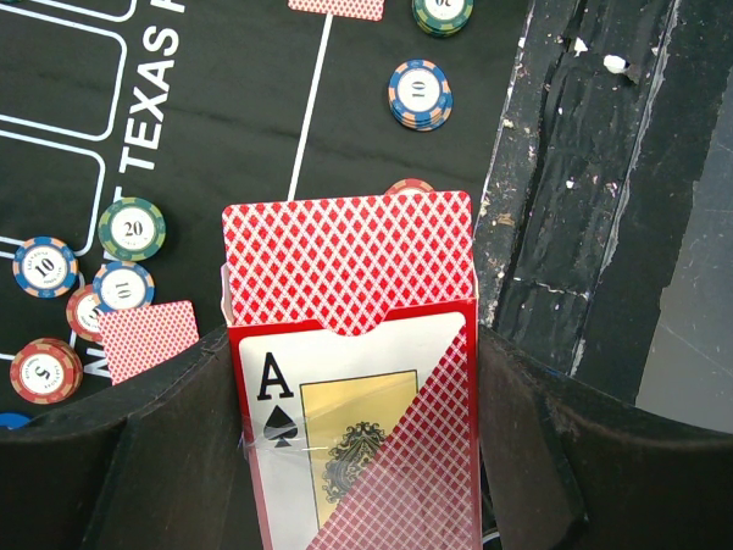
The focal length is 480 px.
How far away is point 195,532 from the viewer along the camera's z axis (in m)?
0.10

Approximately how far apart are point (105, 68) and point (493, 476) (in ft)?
1.10

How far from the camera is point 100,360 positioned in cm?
32.8

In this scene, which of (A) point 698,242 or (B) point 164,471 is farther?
(A) point 698,242

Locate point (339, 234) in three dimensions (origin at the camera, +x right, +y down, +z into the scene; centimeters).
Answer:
(-0.7, -1.0, 12.2)

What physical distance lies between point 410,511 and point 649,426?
8.1 cm

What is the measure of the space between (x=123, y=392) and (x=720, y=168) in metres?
0.42

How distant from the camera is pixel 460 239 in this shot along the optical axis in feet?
0.41

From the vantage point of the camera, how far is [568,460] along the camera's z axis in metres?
0.08

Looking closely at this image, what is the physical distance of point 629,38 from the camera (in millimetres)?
340

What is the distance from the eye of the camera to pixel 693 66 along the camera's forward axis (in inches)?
13.50

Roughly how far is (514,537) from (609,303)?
294 mm

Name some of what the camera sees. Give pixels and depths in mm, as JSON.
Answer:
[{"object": "bare dark bench", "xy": [597, 199], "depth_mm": 349}, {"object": "card pack", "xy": [389, 467], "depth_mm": 131}]

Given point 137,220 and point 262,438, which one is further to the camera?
point 137,220

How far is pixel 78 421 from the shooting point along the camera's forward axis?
2.88 inches

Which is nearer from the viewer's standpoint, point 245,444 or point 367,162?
point 245,444

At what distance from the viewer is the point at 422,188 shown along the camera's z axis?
327 mm

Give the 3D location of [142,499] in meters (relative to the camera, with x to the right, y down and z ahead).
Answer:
(-0.037, 0.037, 0.077)
